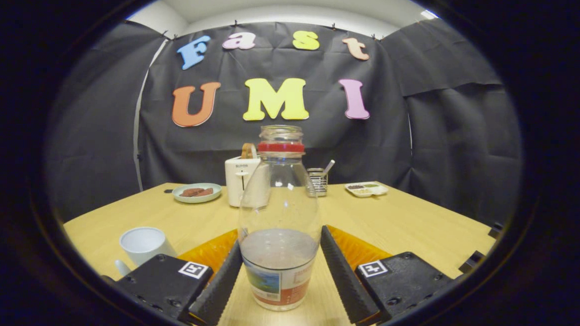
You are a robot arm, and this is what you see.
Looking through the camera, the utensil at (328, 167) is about 0.536m away.
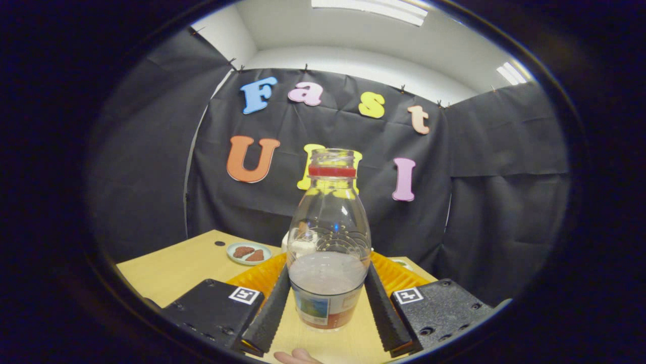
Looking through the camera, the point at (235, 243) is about 0.652m away.
